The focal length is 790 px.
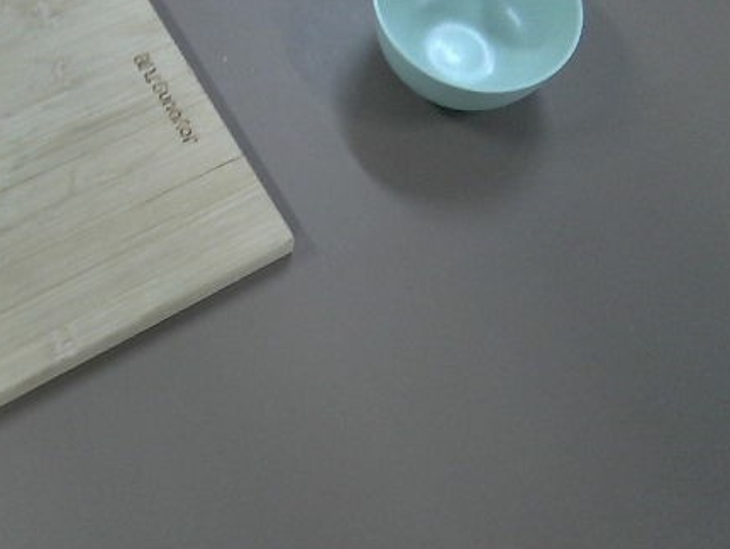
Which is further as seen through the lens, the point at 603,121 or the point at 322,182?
the point at 603,121

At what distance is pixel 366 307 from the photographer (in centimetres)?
47.4

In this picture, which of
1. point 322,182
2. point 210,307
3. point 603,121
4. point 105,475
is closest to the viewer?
point 105,475

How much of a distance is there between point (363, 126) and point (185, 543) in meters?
0.279

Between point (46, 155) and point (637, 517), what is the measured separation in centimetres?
40.3

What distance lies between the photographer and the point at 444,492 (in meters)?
0.443

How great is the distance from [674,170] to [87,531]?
0.432 meters

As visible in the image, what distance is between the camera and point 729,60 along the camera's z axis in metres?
0.583

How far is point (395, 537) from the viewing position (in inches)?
16.93

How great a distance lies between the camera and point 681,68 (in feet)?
1.881

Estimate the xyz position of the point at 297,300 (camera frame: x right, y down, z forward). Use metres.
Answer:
(-0.041, 0.016, 0.470)

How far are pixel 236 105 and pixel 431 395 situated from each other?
223 millimetres

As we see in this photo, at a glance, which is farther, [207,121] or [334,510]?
[207,121]

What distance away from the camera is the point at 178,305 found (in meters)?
0.447

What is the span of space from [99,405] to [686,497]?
0.342 metres

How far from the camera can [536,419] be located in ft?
1.528

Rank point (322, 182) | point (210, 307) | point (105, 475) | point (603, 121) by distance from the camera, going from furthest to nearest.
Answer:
1. point (603, 121)
2. point (322, 182)
3. point (210, 307)
4. point (105, 475)

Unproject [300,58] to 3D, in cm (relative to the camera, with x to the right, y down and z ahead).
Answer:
(-4.3, -14.4, 53.0)

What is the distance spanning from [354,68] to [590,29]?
0.577ft

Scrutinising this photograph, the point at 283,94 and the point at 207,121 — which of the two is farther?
the point at 283,94

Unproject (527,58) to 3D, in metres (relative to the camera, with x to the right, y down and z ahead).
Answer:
(0.107, -0.142, 0.529)

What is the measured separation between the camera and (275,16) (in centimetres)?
53.9

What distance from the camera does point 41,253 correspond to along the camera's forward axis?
439mm
